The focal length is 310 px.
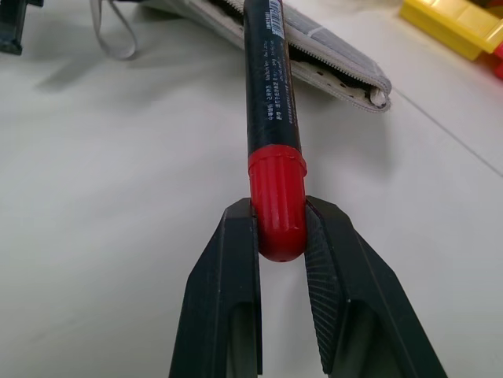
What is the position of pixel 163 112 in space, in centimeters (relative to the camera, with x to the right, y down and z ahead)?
(-5.2, -4.6, 18.9)

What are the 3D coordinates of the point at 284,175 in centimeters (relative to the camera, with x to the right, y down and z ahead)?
(1.1, -0.4, 9.0)

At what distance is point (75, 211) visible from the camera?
0.469ft

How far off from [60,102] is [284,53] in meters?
0.137

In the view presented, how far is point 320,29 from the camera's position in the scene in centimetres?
15.9

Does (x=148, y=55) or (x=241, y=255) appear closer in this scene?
(x=241, y=255)

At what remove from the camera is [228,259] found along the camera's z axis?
66 millimetres

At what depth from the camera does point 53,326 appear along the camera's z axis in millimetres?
115

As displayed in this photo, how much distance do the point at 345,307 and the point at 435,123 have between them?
25.5 cm

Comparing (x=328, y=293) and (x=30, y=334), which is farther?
(x=30, y=334)

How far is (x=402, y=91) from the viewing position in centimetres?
27.9

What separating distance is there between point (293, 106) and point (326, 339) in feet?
0.242

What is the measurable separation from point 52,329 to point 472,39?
40.8cm

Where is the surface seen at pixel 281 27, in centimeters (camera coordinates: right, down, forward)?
(1.4, -6.7, 12.9)

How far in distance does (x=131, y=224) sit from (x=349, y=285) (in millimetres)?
109

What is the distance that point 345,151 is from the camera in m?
0.202

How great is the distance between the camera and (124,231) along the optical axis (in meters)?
0.140

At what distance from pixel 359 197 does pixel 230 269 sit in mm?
137

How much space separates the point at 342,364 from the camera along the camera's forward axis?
0.065 m

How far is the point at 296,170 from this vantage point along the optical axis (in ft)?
0.304

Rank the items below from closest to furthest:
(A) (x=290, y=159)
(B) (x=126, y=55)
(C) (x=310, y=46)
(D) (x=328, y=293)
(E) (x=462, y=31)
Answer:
(D) (x=328, y=293) → (A) (x=290, y=159) → (C) (x=310, y=46) → (B) (x=126, y=55) → (E) (x=462, y=31)

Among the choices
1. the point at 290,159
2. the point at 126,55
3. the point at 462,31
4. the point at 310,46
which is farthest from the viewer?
the point at 462,31

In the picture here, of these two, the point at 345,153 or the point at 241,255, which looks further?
the point at 345,153
